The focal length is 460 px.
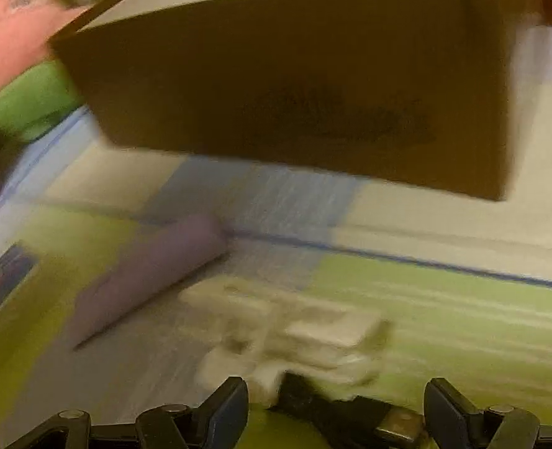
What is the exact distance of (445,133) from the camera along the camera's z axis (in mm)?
212

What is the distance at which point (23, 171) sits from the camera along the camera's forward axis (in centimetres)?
45.3

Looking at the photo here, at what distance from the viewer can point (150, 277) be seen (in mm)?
247

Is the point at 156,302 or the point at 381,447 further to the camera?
the point at 156,302

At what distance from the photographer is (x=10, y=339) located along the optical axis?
27.9cm

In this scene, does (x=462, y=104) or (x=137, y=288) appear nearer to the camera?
(x=462, y=104)

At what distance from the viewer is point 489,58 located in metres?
0.169

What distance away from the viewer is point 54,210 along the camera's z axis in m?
0.372

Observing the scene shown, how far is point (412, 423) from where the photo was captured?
13.9 centimetres

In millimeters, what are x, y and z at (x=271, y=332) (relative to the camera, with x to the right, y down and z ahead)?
(-2, 40, 169)

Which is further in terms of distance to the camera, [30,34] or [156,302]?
[30,34]

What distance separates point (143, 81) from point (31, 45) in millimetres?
232

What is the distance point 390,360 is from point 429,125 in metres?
0.113

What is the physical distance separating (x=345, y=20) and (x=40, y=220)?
1.009ft

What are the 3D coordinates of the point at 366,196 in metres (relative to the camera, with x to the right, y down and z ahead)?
(0.051, -0.016, 0.258)

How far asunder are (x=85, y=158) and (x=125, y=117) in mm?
91

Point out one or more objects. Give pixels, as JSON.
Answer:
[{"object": "black cable", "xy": [368, 436]}]

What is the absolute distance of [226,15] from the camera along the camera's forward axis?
22.2 centimetres
